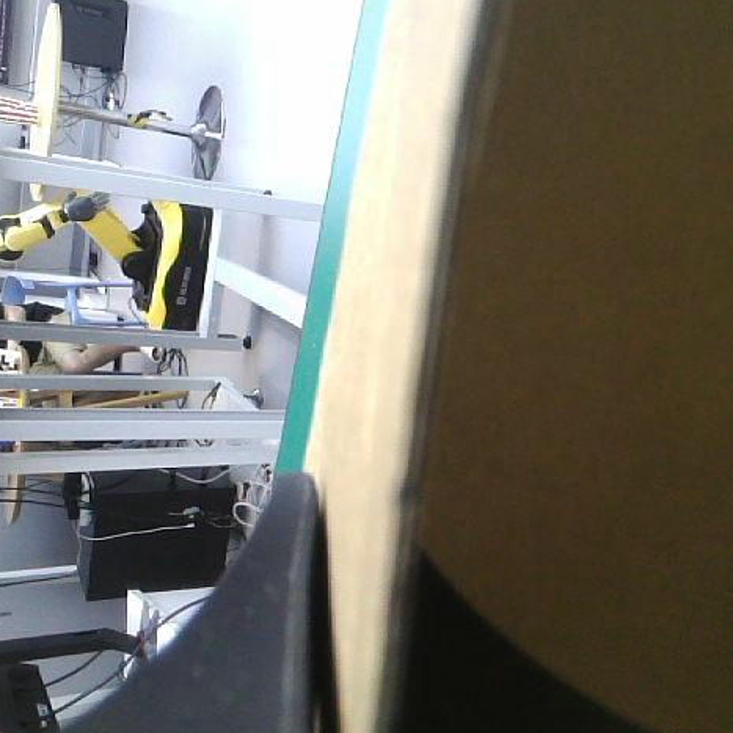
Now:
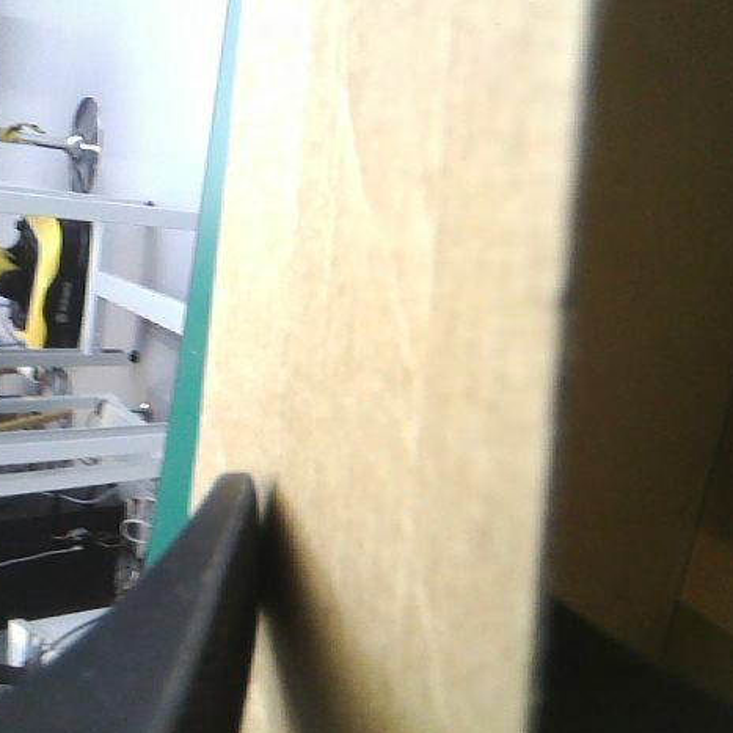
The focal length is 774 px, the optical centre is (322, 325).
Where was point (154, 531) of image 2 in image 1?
hidden
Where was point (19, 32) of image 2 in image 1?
[151, 20]
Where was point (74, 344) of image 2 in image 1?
[192, 327]
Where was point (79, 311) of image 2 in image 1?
[198, 295]
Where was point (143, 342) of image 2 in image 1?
[257, 329]
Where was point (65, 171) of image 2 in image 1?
[189, 158]
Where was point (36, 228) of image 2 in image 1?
[161, 212]
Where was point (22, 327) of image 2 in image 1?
[145, 307]
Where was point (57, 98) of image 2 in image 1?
[184, 86]
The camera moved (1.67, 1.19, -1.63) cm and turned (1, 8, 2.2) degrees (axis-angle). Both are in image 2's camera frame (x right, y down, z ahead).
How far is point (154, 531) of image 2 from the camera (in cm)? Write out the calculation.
In image 1: hidden, so can't triangulate
Estimated depth ≈ 62.0 cm
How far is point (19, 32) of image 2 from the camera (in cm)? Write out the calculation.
In image 1: (151, 20)
Lens distortion: small
With the camera's turn undone = (151, 20) rotated by (-1, -8, -2.2) degrees = (23, 32)
Parallax in x = 23 - 19 = 4 px, too small to triangulate
Estimated depth ≈ 439.5 cm
